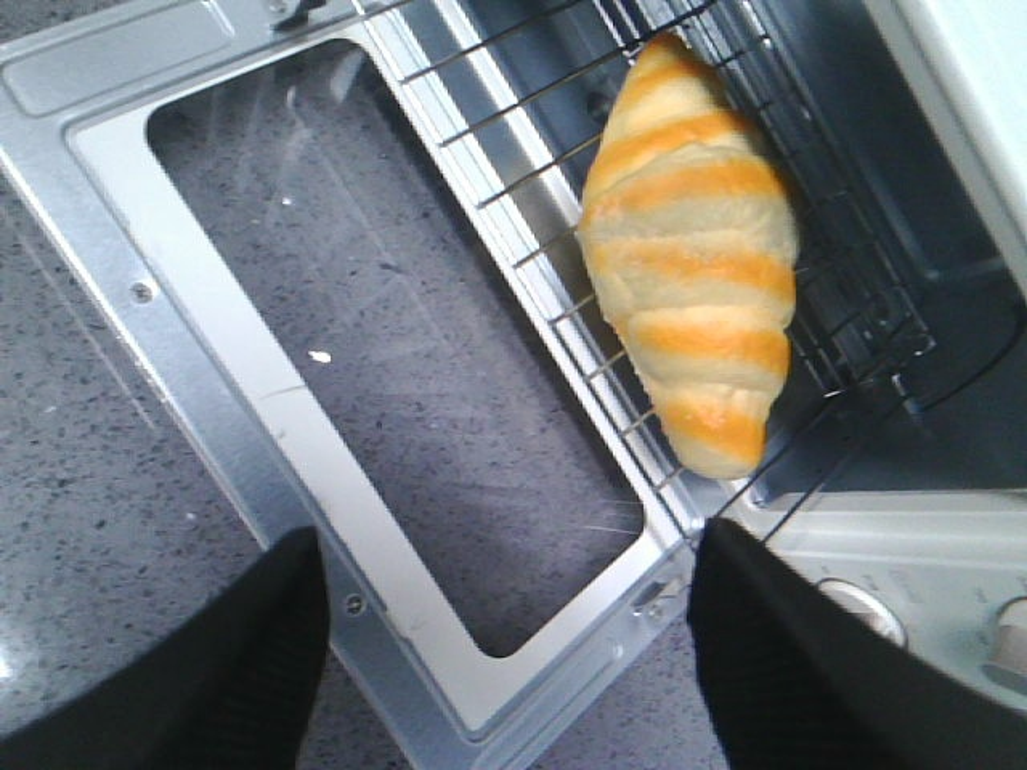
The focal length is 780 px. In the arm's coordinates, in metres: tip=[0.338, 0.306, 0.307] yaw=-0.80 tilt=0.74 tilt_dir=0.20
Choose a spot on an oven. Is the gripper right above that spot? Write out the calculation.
Oven: at (355, 308)
Going straight down, the gripper lands at: (289, 581)
Offset right in the image ≈ 0.020 m
Offset up in the image ≈ 0.102 m
Image right, in the arm's axes = (cos(yaw), sin(yaw)) = (cos(-0.80), sin(-0.80)) = (0.697, -0.717)
Image up, in the arm's axes = (-sin(yaw), cos(yaw)) = (0.717, 0.697)
Move = offset right · image right + offset up · image up = 0.020 · (0.697, -0.717) + 0.102 · (0.717, 0.697) = (0.087, 0.057) m
Goal = tip + move = (0.338, 0.306) + (0.087, 0.057) = (0.425, 0.363) m
Length of the move = √(0.087² + 0.057²) = 0.104 m
Lined up (within 0.02 m)? 0.104 ≥ 0.02, so no
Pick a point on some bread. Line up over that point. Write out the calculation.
Bread: at (686, 231)
Going straight down, the gripper lands at: (289, 581)
Offset right in the image ≈ 0.090 m
Offset up in the image ≈ 0.098 m
Image right, in the arm's axes = (cos(yaw), sin(yaw)) = (cos(-0.80), sin(-0.80)) = (0.697, -0.717)
Image up, in the arm's axes = (-sin(yaw), cos(yaw)) = (0.717, 0.697)
Move = offset right · image right + offset up · image up = 0.090 · (0.697, -0.717) + 0.098 · (0.717, 0.697) = (0.133, 0.004) m
Goal = tip + move = (0.338, 0.306) + (0.133, 0.004) = (0.471, 0.310) m
Length of the move = √(0.133² + 0.004²) = 0.133 m
Lined up already (within 0.02 m)? 0.133 ≥ 0.02, so no
